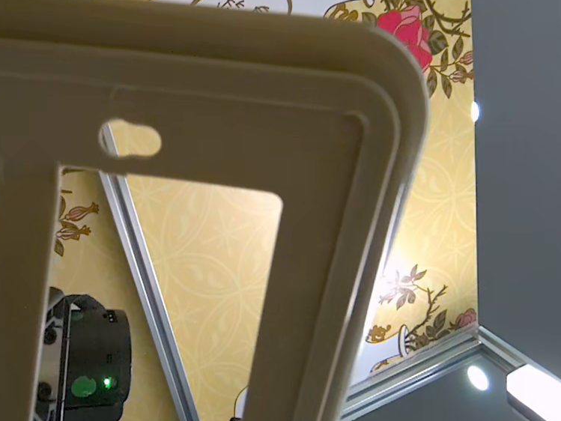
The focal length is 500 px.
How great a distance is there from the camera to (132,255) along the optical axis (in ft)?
2.026

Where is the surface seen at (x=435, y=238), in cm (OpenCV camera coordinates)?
(23.7, 4.4, 91.4)

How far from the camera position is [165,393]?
0.729m

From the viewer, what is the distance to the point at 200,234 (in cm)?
68.0

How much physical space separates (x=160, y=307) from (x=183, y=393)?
5.97 inches

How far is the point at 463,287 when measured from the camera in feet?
3.231

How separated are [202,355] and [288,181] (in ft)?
2.296

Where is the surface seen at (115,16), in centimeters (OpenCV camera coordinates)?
(-2.5, -2.8, 7.4)

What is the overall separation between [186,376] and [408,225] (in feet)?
1.372

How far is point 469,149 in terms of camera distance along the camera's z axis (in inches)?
34.92

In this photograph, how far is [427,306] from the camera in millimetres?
960

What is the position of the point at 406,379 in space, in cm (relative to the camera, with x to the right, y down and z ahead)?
(20.3, 27.7, 95.8)

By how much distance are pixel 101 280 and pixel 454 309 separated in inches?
25.35

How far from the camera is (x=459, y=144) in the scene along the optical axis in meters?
0.875

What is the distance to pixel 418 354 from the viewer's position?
3.225ft

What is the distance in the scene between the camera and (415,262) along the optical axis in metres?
0.909
